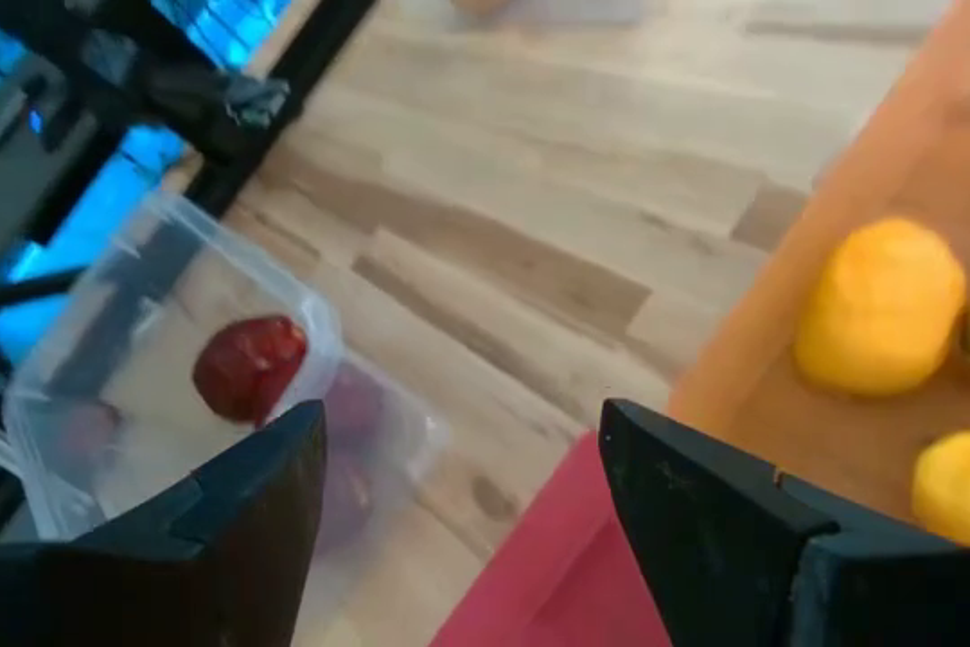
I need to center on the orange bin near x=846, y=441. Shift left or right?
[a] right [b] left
a
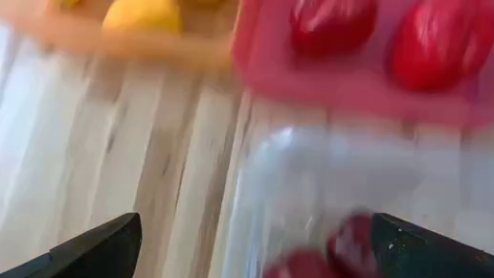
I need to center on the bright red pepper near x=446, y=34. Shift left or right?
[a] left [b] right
b
